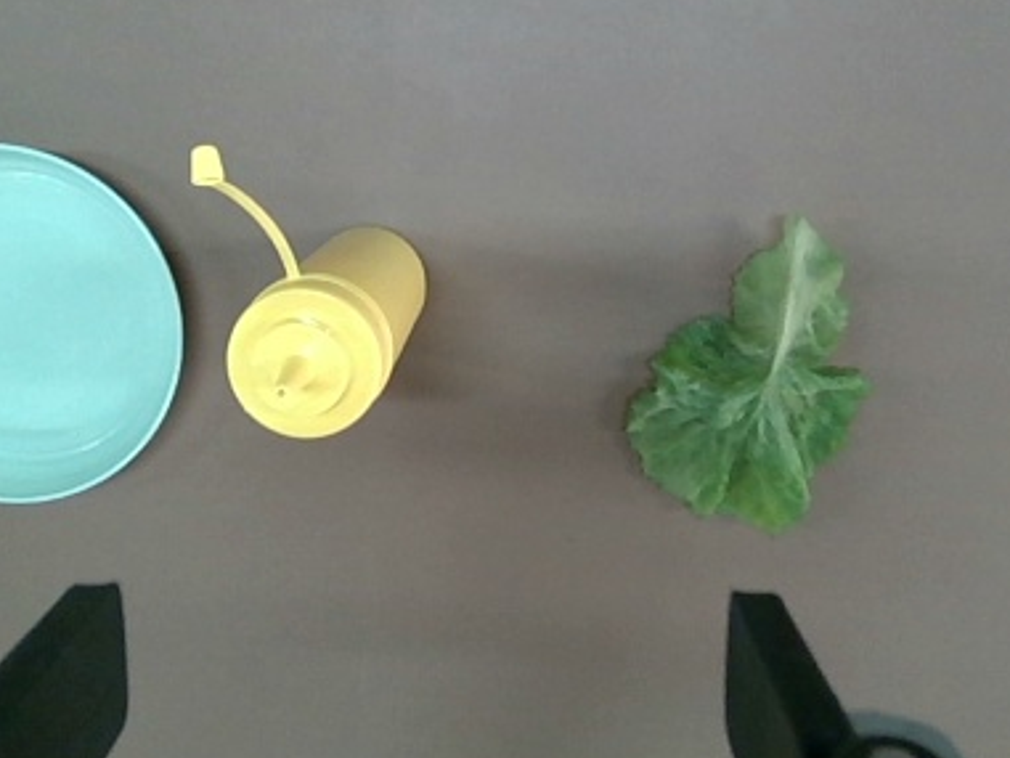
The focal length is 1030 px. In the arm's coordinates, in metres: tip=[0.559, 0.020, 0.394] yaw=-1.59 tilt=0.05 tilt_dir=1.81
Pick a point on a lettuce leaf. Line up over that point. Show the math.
Lettuce leaf: pixel (743, 412)
Spot straight below the gripper: (511, 259)
Error right in the picture ≈ 0.124 m
Error up in the picture ≈ -0.082 m
Picture right, in the arm's axes = (cos(yaw), sin(yaw)) = (cos(-1.59), sin(-1.59)) = (-0.019, -1.000)
Picture up, in the arm's axes = (-sin(yaw), cos(yaw)) = (1.000, -0.019)
Move = error right × picture right + error up × picture up = 0.124 × (-0.019, -1.000) + (-0.082) × (1.000, -0.019) = (-0.084, -0.122) m
Goal = tip + move = (0.559, 0.020) + (-0.084, -0.122) = (0.475, -0.102) m
Length of the move = √((-0.084)² + (-0.122)²) = 0.148 m
Lined up already (within 0.02 m)? 0.148 ≥ 0.02, so no
